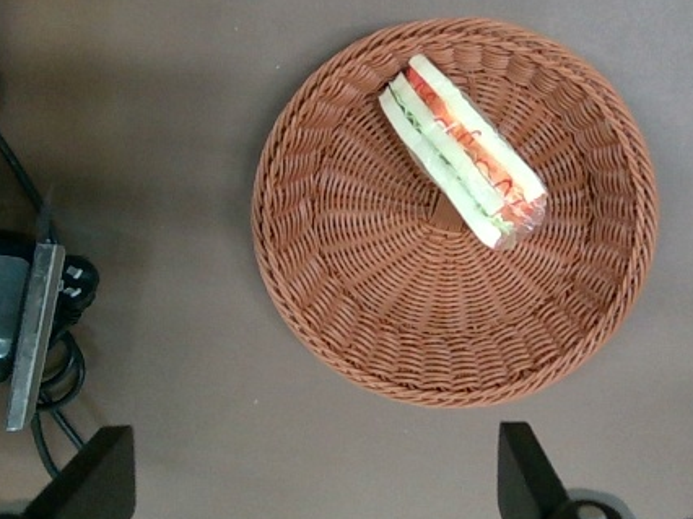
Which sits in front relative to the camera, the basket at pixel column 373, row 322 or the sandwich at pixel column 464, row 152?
The sandwich, I think.

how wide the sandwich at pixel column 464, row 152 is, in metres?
0.052 meters or so.

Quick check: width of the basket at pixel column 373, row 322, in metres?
That'd be about 0.295 meters.

